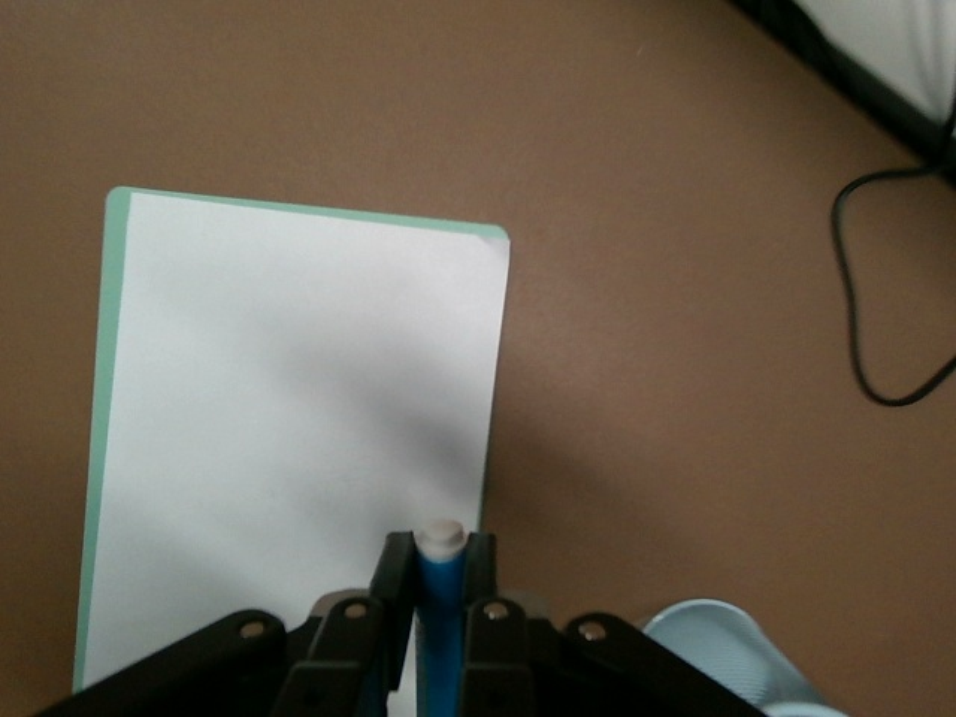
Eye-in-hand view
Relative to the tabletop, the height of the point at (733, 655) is 52 mm.
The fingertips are 164 mm off the tabletop.
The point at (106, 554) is 0 mm above the tabletop.
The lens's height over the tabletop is 324 mm.
